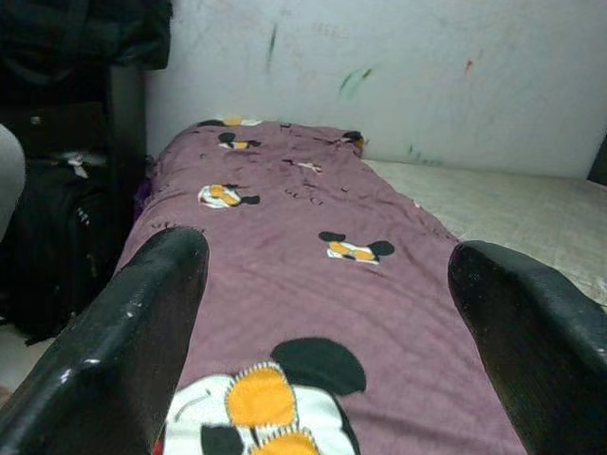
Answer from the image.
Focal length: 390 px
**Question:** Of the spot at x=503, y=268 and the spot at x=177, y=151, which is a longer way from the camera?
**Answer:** The spot at x=177, y=151

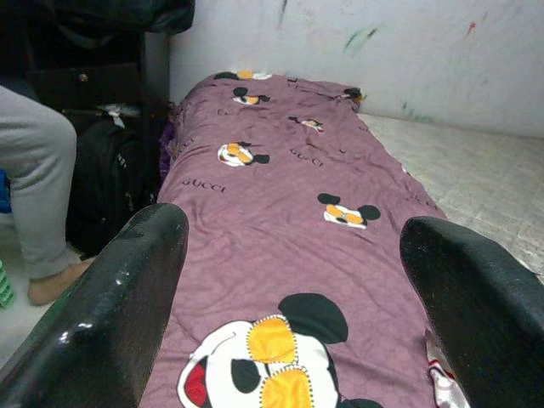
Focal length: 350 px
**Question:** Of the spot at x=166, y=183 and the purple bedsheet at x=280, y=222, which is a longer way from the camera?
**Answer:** The spot at x=166, y=183

